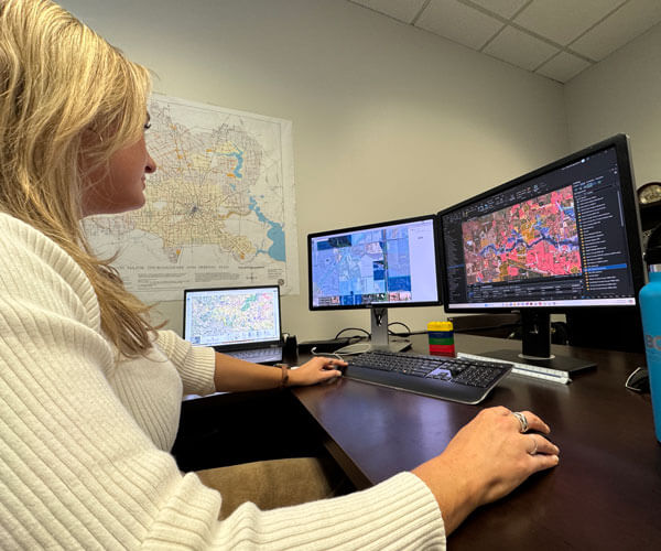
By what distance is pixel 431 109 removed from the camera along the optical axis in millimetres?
2170

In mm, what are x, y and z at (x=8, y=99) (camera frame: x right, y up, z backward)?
(-442, 241, -434)

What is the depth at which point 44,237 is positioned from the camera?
325 millimetres

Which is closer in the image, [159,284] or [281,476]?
[281,476]

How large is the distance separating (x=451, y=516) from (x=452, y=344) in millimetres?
774

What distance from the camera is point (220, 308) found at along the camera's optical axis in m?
1.39

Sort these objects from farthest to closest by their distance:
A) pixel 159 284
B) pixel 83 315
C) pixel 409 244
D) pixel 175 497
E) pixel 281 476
pixel 159 284, pixel 409 244, pixel 281 476, pixel 83 315, pixel 175 497

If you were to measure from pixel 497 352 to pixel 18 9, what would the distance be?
1264 millimetres

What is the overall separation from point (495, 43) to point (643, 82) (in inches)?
43.9

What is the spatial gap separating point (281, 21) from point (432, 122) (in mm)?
1112

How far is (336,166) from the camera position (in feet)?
6.07

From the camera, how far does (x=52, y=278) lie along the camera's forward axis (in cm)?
32

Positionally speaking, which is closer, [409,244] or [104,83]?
[104,83]

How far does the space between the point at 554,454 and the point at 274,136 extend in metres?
1.75

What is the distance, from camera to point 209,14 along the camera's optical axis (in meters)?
1.63

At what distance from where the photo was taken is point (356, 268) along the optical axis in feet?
4.38

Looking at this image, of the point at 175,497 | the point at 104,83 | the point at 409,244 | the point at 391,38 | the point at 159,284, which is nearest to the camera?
the point at 175,497

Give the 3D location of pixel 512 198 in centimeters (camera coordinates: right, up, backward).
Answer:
(50, 21, -87)

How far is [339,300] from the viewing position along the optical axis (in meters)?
1.38

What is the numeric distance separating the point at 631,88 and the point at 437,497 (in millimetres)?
3409

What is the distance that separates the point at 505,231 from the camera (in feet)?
2.93

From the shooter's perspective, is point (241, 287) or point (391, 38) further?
point (391, 38)

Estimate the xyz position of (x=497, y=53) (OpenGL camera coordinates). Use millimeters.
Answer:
(1289, 1714, -2443)
